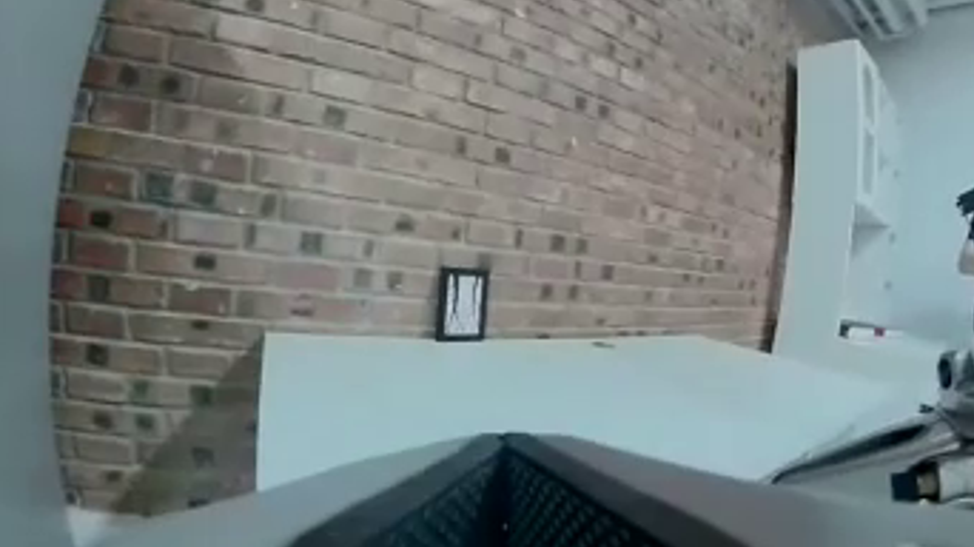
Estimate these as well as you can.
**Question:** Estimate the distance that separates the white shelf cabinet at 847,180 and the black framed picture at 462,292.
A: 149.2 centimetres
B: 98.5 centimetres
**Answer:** A

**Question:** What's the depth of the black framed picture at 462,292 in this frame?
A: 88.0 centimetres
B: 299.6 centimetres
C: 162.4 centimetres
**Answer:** A

